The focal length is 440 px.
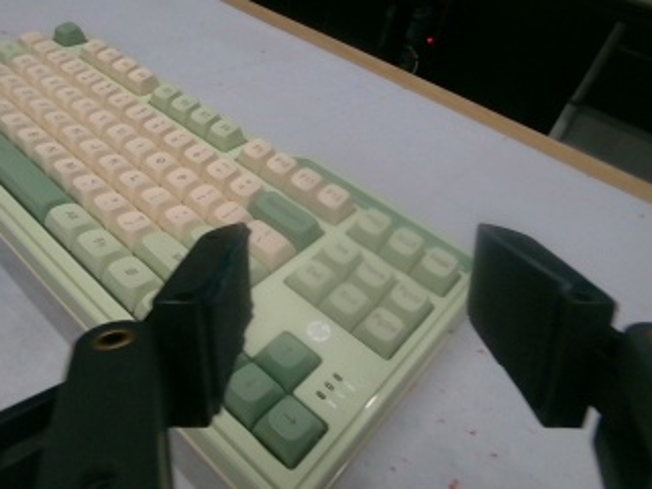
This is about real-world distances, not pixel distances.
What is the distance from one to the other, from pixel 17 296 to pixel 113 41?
1.058 feet

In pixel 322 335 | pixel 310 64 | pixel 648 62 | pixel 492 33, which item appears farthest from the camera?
pixel 492 33

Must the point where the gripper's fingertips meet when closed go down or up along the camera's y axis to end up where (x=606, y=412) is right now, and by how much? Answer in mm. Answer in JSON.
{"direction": "down", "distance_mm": 21}

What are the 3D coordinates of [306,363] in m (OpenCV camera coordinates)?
(-0.007, 0.045, 0.168)

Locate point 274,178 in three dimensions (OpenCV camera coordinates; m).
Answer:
(-0.028, -0.036, 0.243)

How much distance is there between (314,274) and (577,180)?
29.7 centimetres

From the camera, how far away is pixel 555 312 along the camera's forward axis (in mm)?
75

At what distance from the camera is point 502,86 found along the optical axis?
1.680 metres

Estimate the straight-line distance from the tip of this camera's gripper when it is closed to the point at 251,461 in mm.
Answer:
79

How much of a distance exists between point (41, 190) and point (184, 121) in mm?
95

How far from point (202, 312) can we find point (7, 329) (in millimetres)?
163

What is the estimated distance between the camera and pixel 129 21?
469mm

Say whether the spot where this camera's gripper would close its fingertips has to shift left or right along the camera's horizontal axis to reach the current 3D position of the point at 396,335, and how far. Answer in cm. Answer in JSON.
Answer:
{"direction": "right", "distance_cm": 2.0}

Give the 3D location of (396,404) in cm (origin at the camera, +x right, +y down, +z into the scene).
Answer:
(3.0, 6.7, 18.7)

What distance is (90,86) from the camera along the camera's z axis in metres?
0.284

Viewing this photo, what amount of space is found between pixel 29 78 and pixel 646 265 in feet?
1.435

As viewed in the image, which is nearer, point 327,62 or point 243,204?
point 243,204

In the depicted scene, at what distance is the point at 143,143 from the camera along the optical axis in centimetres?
24.9

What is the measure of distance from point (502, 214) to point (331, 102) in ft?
0.615

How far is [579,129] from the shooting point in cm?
149.7

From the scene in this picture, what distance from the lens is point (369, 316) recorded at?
186 millimetres

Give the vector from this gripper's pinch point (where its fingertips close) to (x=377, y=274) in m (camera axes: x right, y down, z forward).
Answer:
(0.015, 0.007, 0.087)

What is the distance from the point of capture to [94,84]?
28.5cm

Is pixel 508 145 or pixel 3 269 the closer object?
pixel 3 269

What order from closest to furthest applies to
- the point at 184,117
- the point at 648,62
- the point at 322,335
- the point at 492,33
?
the point at 322,335
the point at 184,117
the point at 648,62
the point at 492,33

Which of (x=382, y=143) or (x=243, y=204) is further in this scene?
(x=382, y=143)

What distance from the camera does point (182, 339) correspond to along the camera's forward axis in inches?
2.82
